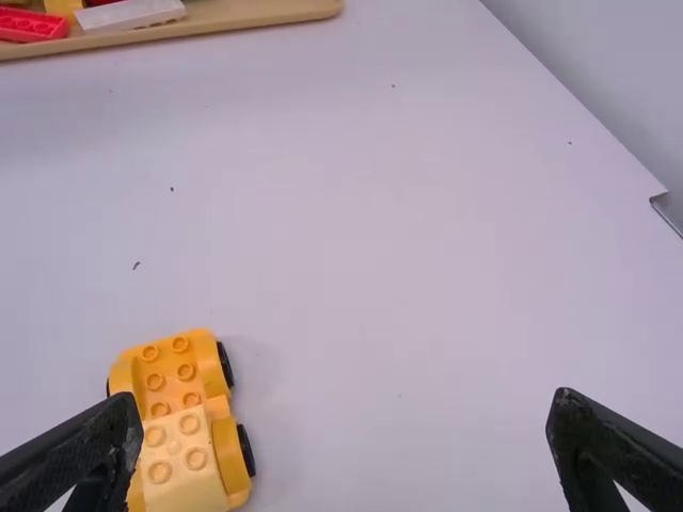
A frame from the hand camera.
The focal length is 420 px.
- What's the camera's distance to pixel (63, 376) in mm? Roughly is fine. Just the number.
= 239
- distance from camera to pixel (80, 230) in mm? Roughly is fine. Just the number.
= 289
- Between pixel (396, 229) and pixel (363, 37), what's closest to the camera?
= pixel (396, 229)
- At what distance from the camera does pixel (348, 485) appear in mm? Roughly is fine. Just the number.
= 223
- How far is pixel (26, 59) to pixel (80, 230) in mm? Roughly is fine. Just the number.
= 209
